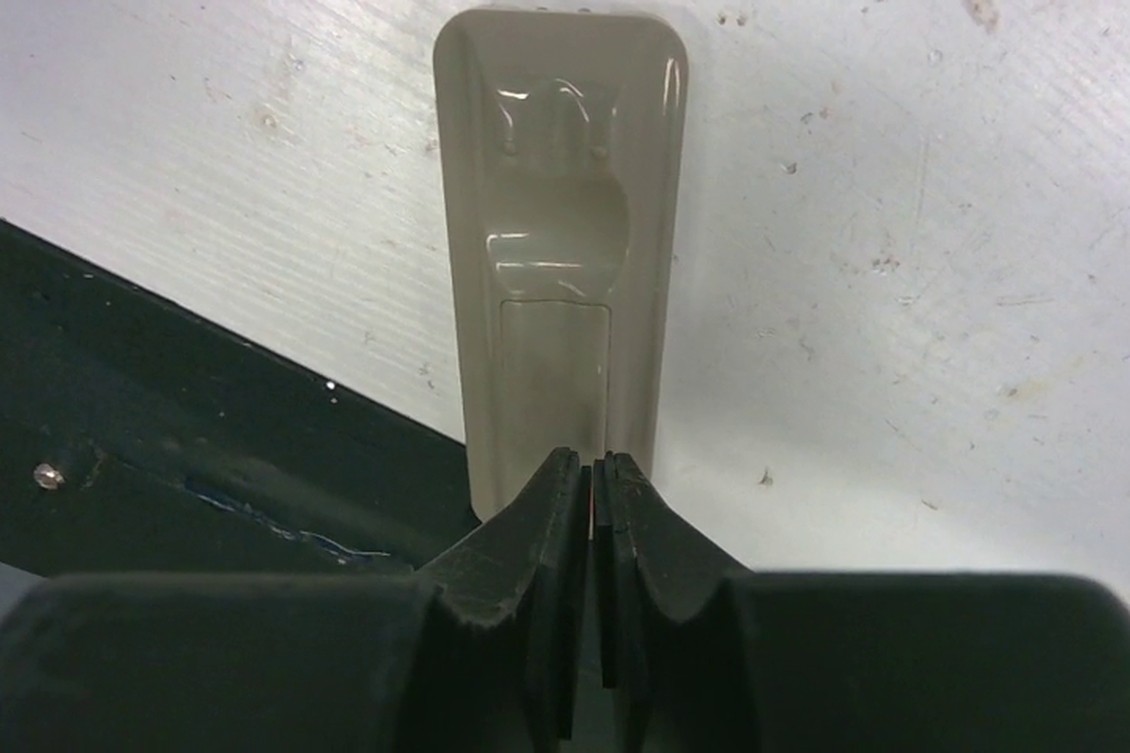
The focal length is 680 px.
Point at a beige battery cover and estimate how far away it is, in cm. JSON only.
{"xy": [559, 82], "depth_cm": 13.1}
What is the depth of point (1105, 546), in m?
0.208
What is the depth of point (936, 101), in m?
0.142
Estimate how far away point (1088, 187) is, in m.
0.151
